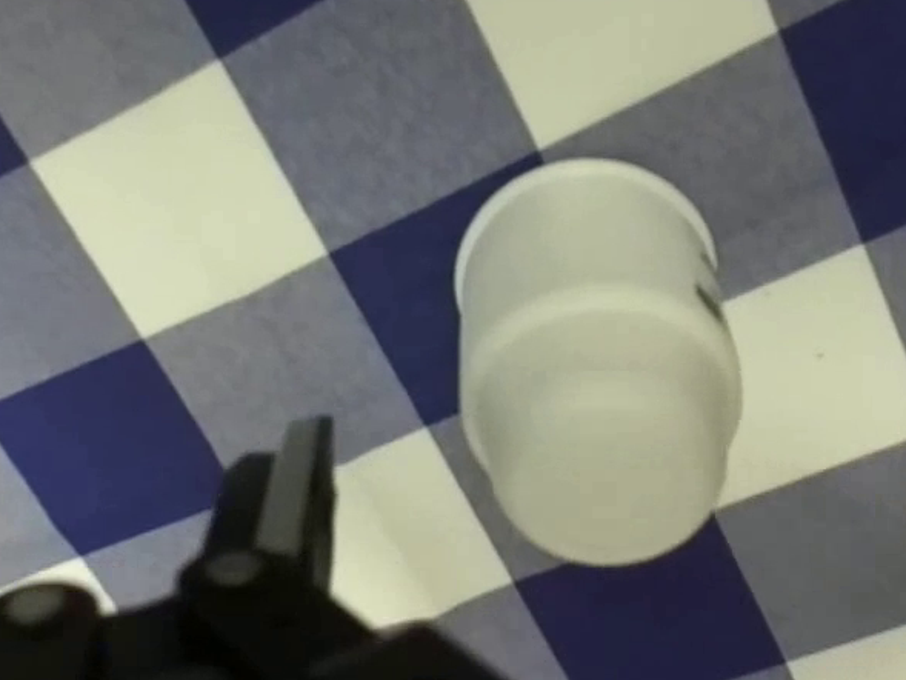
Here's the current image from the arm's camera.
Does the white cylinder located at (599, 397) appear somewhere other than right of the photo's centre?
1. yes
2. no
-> 2
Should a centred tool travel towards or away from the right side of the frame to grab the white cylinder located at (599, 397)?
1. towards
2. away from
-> 1
